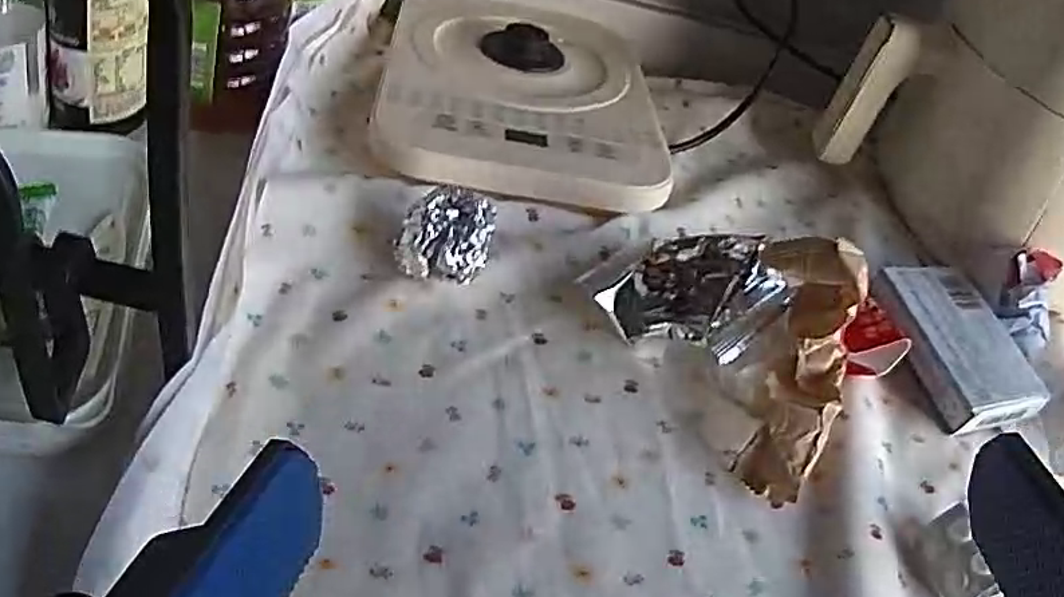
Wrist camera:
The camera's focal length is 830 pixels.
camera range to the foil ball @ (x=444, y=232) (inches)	14.0
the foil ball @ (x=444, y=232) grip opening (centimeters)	4.2
